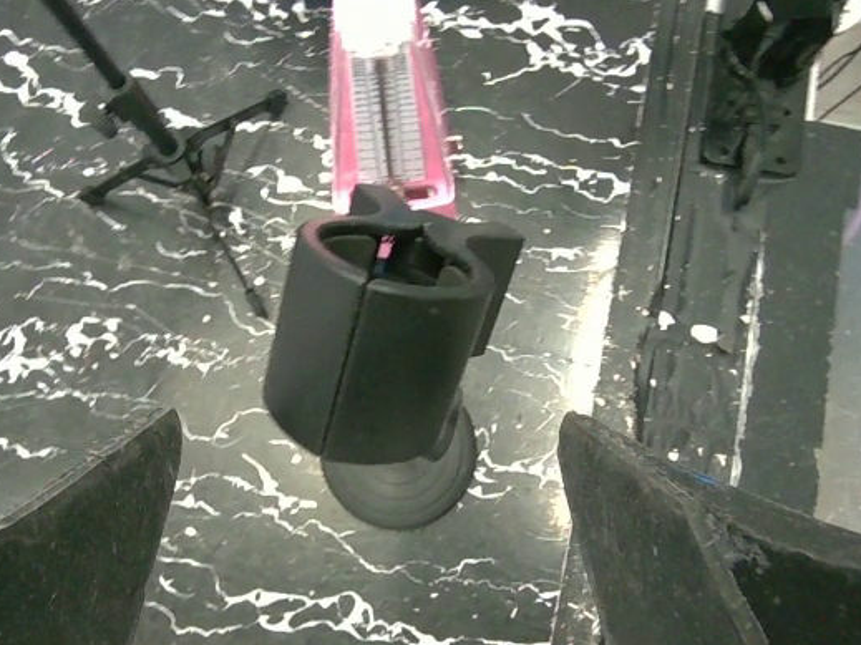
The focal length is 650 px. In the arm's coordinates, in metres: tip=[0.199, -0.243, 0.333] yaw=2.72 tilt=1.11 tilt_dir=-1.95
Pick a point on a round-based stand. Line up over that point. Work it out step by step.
Round-based stand: pixel (412, 493)
Where the gripper would land: (367, 427)
Error right in the picture: about 0.005 m
Error up in the picture: about -0.010 m
Picture right, in the arm's axes = (cos(yaw), sin(yaw)) = (cos(2.72), sin(2.72)) = (-0.912, 0.409)
Picture up, in the arm's axes = (-sin(yaw), cos(yaw)) = (-0.409, -0.912)
Move = error right * picture right + error up * picture up = 0.005 * (-0.912, 0.409) + (-0.010) * (-0.409, -0.912) = (0.000, 0.011) m
Goal = tip + move = (0.199, -0.243) + (0.000, 0.011) = (0.199, -0.232) m
Distance to move = sqrt(0.000^2 + 0.011^2) = 0.011 m
Lined up already (within 0.02 m)? 0.011 < 0.02, so yes
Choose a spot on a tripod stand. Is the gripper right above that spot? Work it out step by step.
Tripod stand: pixel (173, 161)
Where the gripper would land: (367, 427)
Error right in the picture: about -0.149 m
Error up in the picture: about 0.198 m
Picture right, in the arm's axes = (cos(yaw), sin(yaw)) = (cos(2.72), sin(2.72)) = (-0.912, 0.409)
Picture up, in the arm's axes = (-sin(yaw), cos(yaw)) = (-0.409, -0.912)
Move = error right * picture right + error up * picture up = -0.149 * (-0.912, 0.409) + 0.198 * (-0.409, -0.912) = (0.055, -0.242) m
Goal = tip + move = (0.199, -0.243) + (0.055, -0.242) = (0.254, -0.485) m
Distance to move = sqrt(0.055^2 + (-0.242)^2) = 0.248 m
Lined up (within 0.02 m)? 0.248 >= 0.02, so no
